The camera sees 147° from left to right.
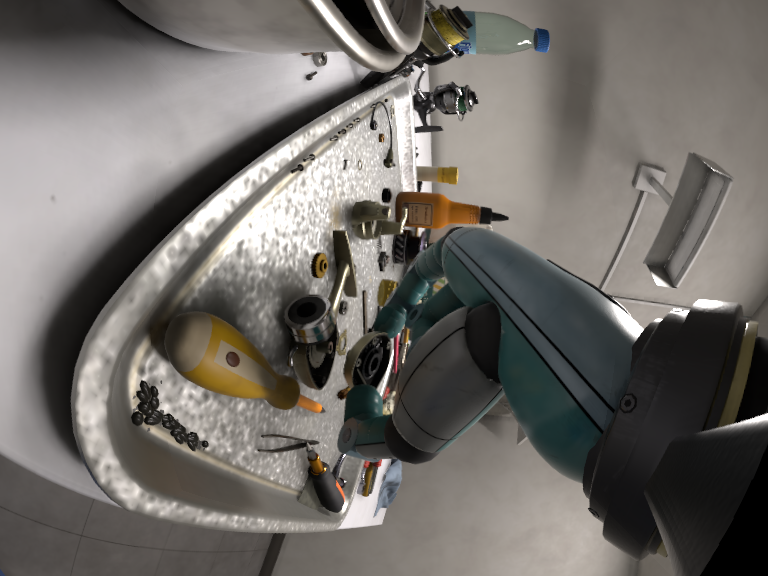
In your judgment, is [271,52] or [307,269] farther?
[307,269]

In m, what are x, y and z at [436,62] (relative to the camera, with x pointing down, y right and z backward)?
(-0.221, 0.051, -0.232)

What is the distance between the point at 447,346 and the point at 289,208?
0.114 meters

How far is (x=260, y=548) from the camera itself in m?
1.224

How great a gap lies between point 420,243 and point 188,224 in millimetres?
340

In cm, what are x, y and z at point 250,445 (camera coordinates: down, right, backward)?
(8.4, -7.2, -13.4)

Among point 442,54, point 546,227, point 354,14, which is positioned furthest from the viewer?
point 546,227

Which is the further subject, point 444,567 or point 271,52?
point 444,567

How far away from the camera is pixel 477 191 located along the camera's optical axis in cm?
80.7

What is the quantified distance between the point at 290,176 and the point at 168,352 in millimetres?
112

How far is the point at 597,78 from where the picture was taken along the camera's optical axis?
18.40 inches

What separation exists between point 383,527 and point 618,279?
181.6 centimetres

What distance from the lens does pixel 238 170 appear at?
0.113 meters

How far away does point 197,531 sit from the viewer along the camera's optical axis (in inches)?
31.23

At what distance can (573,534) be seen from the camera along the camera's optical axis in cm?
116.7

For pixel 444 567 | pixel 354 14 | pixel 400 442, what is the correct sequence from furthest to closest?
pixel 444 567 > pixel 400 442 > pixel 354 14

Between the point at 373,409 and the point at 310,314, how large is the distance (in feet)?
0.213

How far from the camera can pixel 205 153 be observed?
0.305ft

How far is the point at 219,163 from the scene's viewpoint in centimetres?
10.1

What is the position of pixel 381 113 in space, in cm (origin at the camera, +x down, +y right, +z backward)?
(-18.7, -0.3, -28.3)

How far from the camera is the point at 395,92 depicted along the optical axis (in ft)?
1.024

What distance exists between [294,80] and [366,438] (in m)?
0.191
